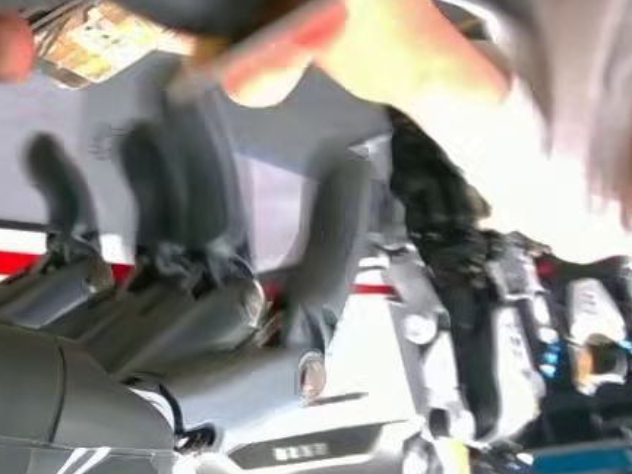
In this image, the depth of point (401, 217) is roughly 2016 millimeters.
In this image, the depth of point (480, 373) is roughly 1866 millimeters.
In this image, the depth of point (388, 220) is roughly 2000 millimeters.
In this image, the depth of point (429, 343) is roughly 1809 millimeters.
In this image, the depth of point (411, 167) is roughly 2052 millimeters.
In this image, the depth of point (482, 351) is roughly 1892 millimeters.
